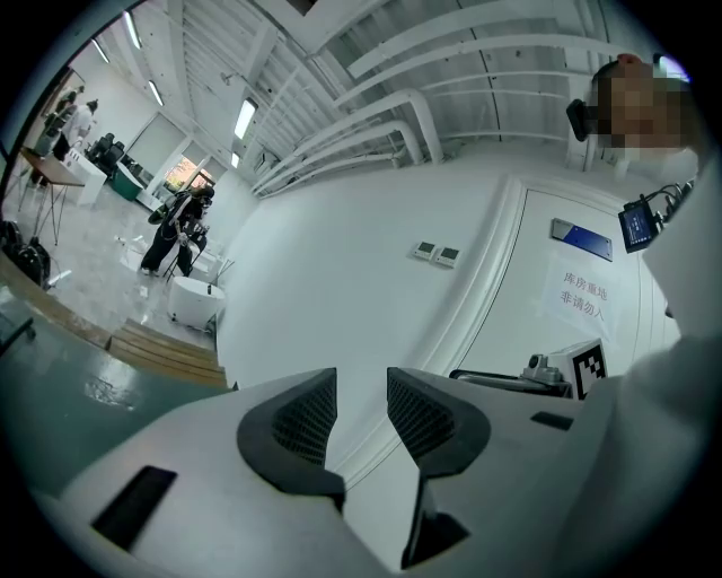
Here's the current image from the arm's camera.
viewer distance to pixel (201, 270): 2.10 metres
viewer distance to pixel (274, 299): 1.24 metres
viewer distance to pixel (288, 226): 1.85 metres
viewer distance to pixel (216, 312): 1.80 metres
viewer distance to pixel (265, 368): 0.95 metres
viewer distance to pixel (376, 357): 0.63 metres
